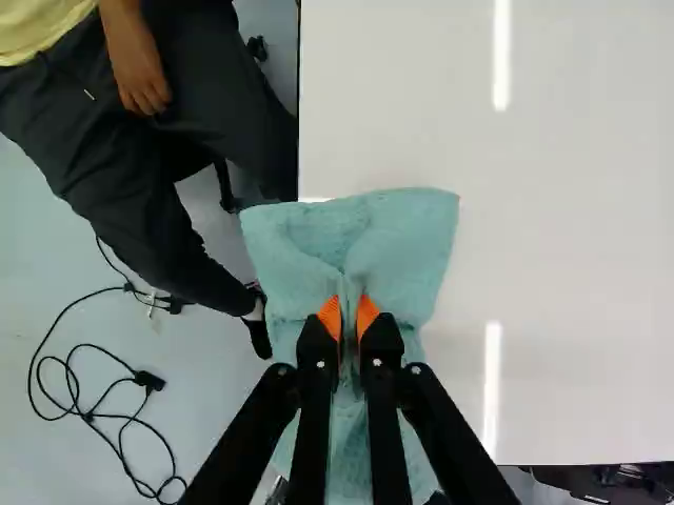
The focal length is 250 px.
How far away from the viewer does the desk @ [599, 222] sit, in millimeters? 200mm
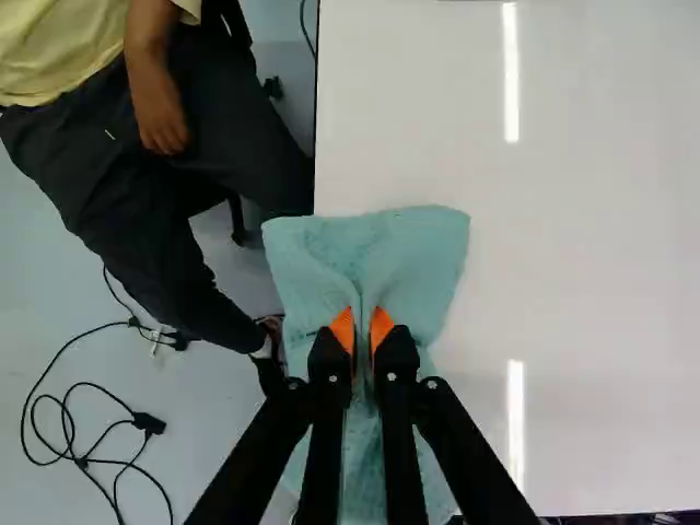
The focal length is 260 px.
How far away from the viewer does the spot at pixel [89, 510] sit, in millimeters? 1021mm
